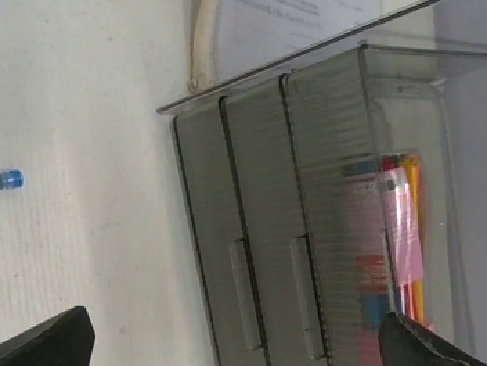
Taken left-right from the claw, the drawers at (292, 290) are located 2.6 cm to the right.
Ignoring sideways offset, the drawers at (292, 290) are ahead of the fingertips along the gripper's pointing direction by 11.3 cm.
